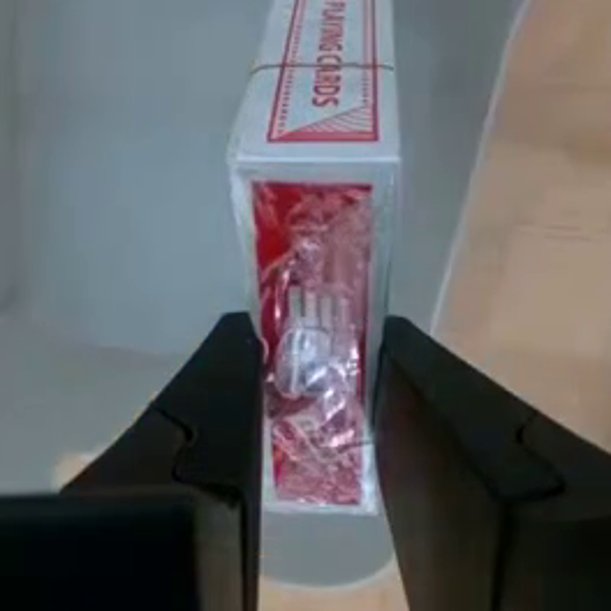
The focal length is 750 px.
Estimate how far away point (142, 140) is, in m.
0.232
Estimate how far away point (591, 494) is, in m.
0.058
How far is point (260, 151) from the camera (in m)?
0.081
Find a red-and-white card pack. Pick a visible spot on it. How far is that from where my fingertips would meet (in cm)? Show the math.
Where the fingertips would meet: at (321, 346), depth ≈ 10.9 cm
Red-and-white card pack: at (315, 146), depth ≈ 8.0 cm
Ahead = object depth - fingertip depth = 8.0 - 10.9 = -2.9 cm
Right of the fingertips ≈ -0.3 cm
Down from the fingertips ≈ -2.6 cm
Straight-line distance = sqrt(ahead^2 + right^2 + down^2) = sqrt((-2.9)^2 + (-0.3)^2 + (-2.6)^2) = 3.9 cm
